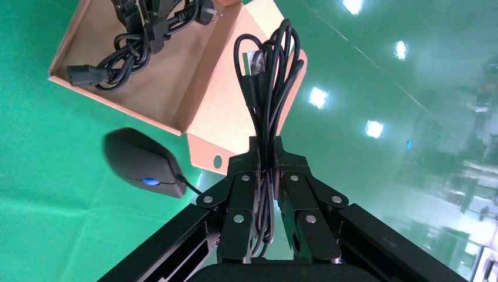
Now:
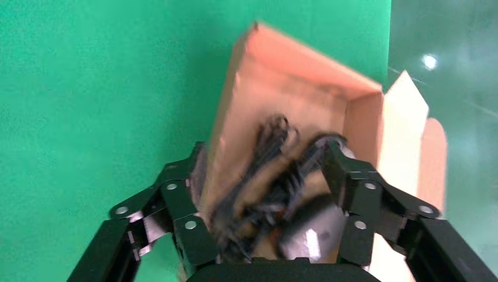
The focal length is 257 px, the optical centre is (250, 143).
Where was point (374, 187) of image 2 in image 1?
on the gripper
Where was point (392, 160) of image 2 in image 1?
hidden
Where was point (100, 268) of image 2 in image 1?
on the gripper
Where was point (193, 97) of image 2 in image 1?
out of view
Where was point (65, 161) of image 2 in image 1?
out of view
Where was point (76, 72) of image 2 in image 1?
out of view
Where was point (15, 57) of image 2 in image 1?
out of view
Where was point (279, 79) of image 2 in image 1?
out of view
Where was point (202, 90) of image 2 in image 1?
out of view
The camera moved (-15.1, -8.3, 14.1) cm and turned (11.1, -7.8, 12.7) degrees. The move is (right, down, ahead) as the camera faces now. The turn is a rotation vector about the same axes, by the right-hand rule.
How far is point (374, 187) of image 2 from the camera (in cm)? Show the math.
Same point in image 1: it moves with the camera, so can't triangulate
Depth ≈ 11.1 cm
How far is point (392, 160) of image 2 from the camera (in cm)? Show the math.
Same point in image 1: hidden, so can't triangulate
Depth ≈ 34.4 cm
